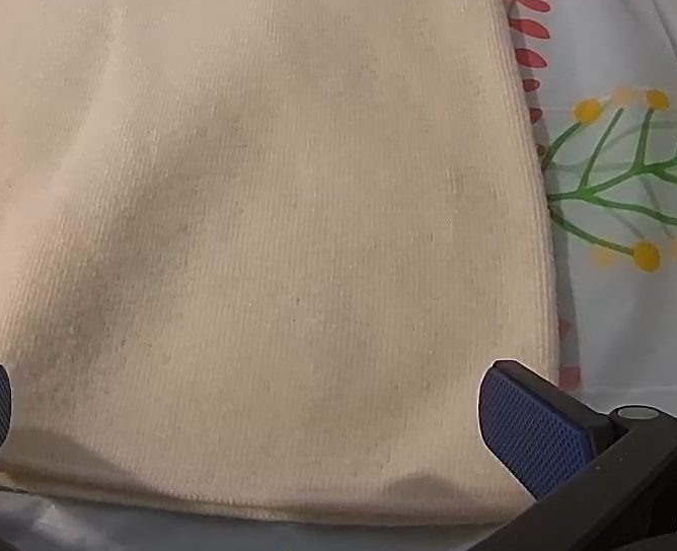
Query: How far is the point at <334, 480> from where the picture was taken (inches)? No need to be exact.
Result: That's 8 in.
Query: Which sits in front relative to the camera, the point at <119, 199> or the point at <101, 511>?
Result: Looks like the point at <101, 511>.
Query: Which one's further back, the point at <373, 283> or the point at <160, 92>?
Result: The point at <160, 92> is deeper.
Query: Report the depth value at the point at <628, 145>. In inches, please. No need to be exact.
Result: Maybe 10 in.
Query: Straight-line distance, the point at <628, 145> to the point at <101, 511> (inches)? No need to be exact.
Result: Estimated: 9 in.
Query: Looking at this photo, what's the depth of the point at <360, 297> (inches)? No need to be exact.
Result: That's 9 in.
